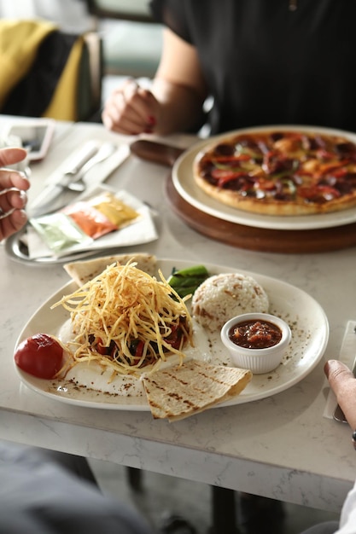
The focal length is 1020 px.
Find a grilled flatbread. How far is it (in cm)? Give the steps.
Position in the image: (192, 388)
Endpoints: (147, 397), (251, 376)
Size in the image = sqrt((251 - 147)^2 + (397 - 376)^2) = 106 px
True size: about 10.4 cm
Distance = focal length * true size / size in the image = 1020 * 10.4 / 106 = 100.1 cm
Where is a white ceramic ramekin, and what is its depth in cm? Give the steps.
Position in the image: (257, 354)
Endpoints: (221, 339), (286, 348)
Size in the image = sqrt((286 - 221)^2 + (348 - 339)^2) = 66 px
True size: about 6.6 cm
Distance = focal length * true size / size in the image = 1020 * 6.6 / 66 = 102.0 cm
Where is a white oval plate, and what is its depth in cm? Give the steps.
Position in the image: (259, 385)
Endpoints: (16, 369), (326, 331)
Size in the image = sqrt((326 - 16)^2 + (369 - 331)^2) = 312 px
True size: about 32.5 cm
Distance = focal length * true size / size in the image = 1020 * 32.5 / 312 = 106.2 cm
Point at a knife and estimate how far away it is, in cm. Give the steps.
Position in the image: (61, 182)
Endpoints: (30, 216), (96, 144)
Size in the image = sqrt((96 - 30)^2 + (216 - 144)^2) = 98 px
True size: about 13.1 cm
Distance = focal length * true size / size in the image = 1020 * 13.1 / 98 = 136.3 cm
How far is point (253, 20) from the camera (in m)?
1.51
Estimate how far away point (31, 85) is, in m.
1.91
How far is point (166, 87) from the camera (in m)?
1.62
